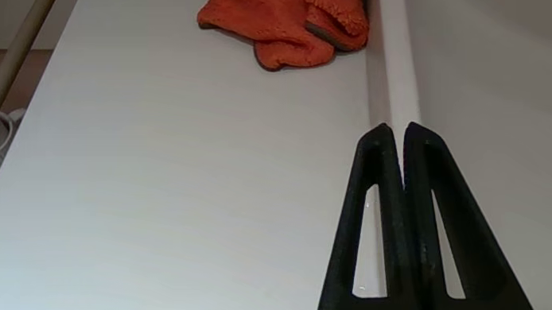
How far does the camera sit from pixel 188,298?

267 mm.

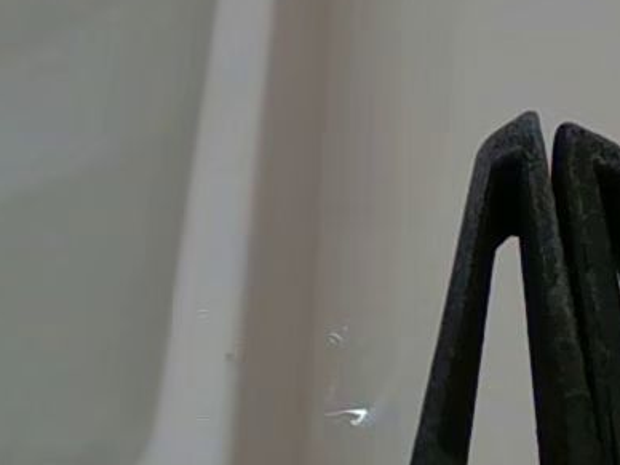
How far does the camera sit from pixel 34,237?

348 mm.

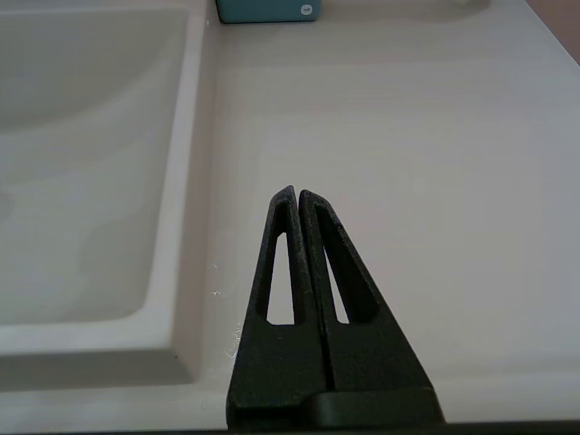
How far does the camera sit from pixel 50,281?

309 mm.

